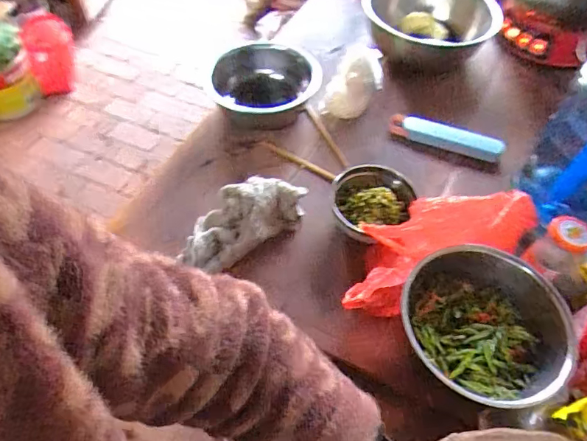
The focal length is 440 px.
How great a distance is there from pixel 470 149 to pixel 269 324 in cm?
66.2

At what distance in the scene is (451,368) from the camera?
23.33 inches

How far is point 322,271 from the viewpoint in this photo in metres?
0.69

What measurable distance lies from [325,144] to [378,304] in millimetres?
385

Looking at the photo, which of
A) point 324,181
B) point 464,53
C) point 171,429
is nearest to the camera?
point 324,181

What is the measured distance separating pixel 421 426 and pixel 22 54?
1.85 metres

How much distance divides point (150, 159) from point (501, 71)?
3.844 feet

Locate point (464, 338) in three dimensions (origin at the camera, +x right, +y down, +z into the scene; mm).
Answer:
(238, 164, 615)

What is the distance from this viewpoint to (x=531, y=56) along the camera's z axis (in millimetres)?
1029

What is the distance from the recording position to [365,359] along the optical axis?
62.9cm

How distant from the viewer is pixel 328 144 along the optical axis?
90.7cm

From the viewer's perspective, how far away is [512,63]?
1.03m

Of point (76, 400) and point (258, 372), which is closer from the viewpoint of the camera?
point (76, 400)

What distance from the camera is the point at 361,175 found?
0.75 meters

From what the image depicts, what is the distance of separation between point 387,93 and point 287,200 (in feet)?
1.62

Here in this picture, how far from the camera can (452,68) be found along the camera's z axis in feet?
3.31

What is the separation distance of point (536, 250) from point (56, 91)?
6.373 ft

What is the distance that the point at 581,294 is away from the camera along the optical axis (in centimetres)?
67.5

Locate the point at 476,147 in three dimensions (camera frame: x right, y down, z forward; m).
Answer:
(0.349, -0.139, 0.843)

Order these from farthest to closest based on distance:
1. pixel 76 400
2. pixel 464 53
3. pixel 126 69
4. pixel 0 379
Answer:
pixel 126 69
pixel 464 53
pixel 76 400
pixel 0 379

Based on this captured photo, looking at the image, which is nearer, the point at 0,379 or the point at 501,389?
the point at 0,379

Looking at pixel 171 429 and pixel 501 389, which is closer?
pixel 501 389

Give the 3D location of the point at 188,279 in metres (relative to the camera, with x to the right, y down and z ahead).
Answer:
(-0.073, 0.040, 0.304)
